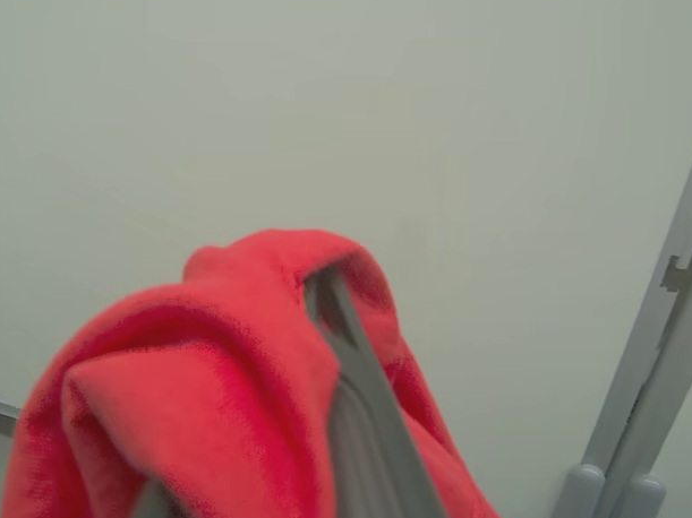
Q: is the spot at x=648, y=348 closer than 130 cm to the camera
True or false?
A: True.
